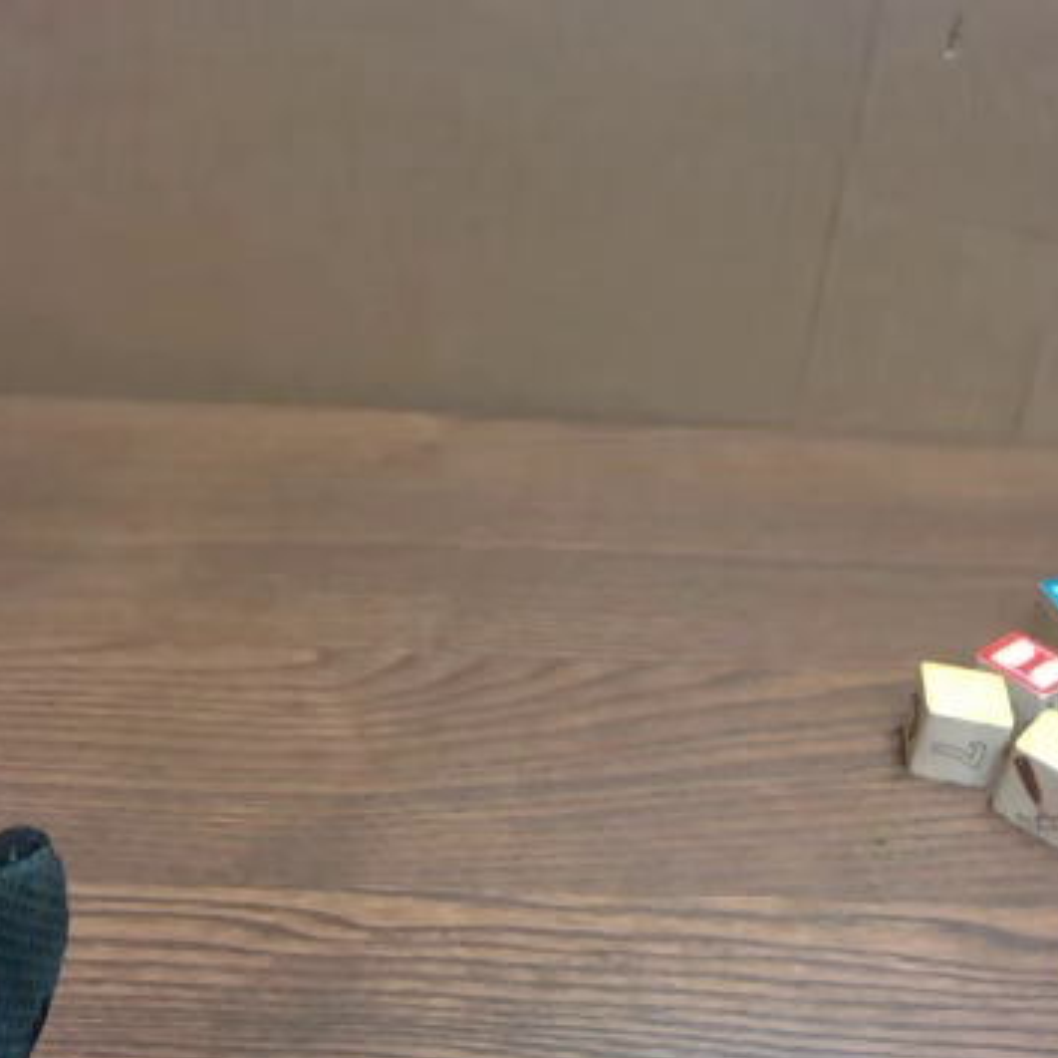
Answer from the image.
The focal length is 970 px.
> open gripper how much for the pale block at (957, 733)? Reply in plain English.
Somewhere near 3.3 cm.
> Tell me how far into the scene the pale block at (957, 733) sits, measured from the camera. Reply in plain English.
Around 34.0 cm.
